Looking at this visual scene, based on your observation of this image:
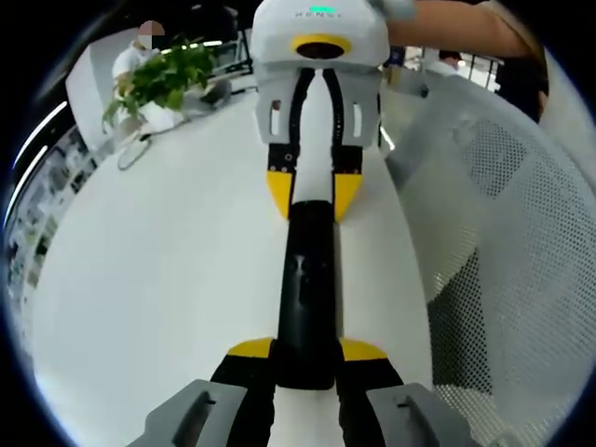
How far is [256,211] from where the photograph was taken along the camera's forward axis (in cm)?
19.6

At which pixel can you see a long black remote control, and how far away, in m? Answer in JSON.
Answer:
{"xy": [305, 290], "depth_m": 0.127}

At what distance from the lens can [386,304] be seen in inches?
5.38

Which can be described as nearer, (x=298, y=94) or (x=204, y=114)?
(x=298, y=94)

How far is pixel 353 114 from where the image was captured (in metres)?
0.12

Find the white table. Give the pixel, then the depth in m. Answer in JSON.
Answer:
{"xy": [168, 280], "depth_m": 0.156}

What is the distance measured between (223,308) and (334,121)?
0.561 feet

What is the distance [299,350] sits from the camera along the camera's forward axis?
0.342ft

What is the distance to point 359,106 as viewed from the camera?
0.12 meters

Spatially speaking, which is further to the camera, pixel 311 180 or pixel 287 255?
pixel 311 180

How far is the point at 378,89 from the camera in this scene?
0.343 ft

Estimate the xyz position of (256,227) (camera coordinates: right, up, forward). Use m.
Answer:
(-0.050, 0.011, 0.185)

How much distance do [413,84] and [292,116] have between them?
3868 mm

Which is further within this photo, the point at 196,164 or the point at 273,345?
the point at 196,164

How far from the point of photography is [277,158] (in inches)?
5.65

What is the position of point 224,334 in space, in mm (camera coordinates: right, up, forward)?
(-64, -73, 129)

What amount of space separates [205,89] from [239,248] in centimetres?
61.9

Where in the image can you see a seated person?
(140, 60)

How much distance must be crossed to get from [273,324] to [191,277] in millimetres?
90

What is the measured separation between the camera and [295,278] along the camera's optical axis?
13.3 centimetres

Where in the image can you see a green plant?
(168, 74)
